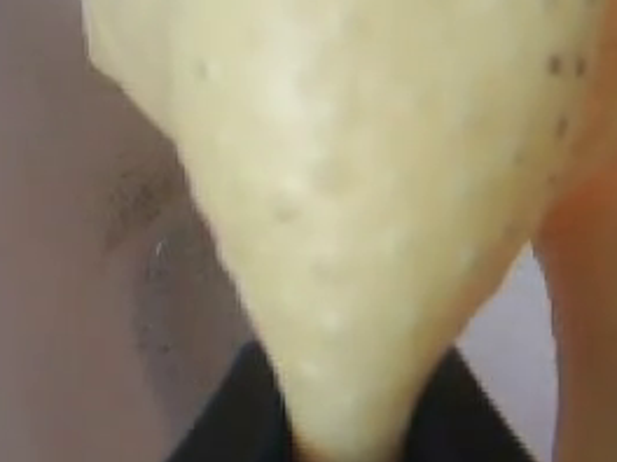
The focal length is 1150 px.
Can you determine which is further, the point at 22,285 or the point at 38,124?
the point at 38,124

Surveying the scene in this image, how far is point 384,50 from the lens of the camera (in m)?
0.086

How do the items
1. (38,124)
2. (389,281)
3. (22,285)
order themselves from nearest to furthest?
(389,281), (22,285), (38,124)

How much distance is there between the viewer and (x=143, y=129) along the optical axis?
317mm

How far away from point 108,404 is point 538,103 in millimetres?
203

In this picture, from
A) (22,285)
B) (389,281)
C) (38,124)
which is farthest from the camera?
(38,124)

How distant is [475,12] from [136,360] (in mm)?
244

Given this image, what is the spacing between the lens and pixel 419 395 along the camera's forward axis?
0.334ft

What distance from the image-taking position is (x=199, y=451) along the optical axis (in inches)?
3.69

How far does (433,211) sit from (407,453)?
0.025 metres

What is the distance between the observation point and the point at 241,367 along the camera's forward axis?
0.109 m

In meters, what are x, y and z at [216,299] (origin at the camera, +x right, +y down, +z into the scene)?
(-0.026, 0.019, 0.329)

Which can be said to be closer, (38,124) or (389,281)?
(389,281)

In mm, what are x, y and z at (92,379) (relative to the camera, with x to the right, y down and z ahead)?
(-49, 34, 271)

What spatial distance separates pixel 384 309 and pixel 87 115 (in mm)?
216

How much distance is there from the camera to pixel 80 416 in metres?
0.251

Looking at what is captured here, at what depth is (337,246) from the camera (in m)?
0.088

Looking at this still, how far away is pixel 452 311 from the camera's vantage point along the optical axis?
0.093 meters

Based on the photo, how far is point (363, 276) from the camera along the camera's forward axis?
0.290ft

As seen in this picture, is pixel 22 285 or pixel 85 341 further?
pixel 85 341

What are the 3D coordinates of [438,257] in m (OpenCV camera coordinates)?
(0.010, 0.002, 0.089)

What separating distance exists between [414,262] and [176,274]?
252 mm
